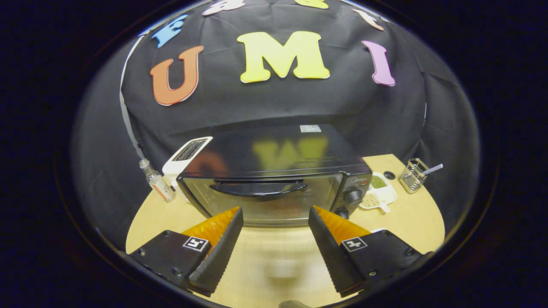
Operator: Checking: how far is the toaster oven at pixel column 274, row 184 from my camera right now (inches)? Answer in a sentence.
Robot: Along the camera's viewing axis, the toaster oven at pixel column 274, row 184 is 7.3 in out.
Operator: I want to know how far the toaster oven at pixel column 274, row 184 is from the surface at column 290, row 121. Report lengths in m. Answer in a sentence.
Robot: The toaster oven at pixel column 274, row 184 and the surface at column 290, row 121 sit about 0.400 m from each other.
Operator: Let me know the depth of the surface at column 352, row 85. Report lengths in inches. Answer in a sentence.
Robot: From the lens, the surface at column 352, row 85 is about 17.7 in away.
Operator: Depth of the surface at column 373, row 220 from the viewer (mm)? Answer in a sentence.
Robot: The estimated depth of the surface at column 373, row 220 from the camera is 259 mm.
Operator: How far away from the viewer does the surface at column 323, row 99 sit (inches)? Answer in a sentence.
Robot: From the viewpoint of this photo, the surface at column 323, row 99 is 19.3 in away.
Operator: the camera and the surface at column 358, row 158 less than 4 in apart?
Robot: No.
